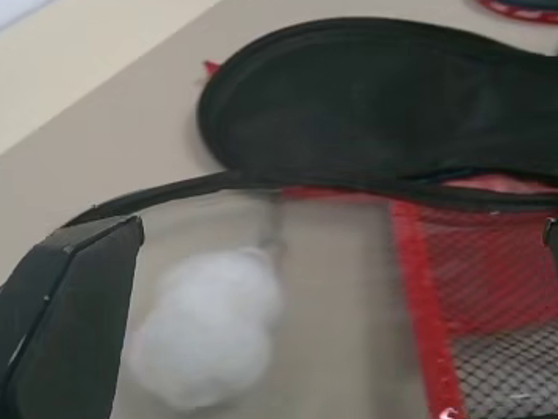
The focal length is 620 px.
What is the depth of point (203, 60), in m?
0.435
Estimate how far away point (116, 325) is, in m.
0.090
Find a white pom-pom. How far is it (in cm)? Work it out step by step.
Pixel: (199, 349)
Edges: (158, 297), (269, 358)
Apparent span = √((269 - 158)² + (358 - 297)²) = 127 px
True span ≈ 4.9 cm
Depth = focal length · true span / apparent span = 620 · 4.9 / 127 = 23.9 cm
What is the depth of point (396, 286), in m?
0.251
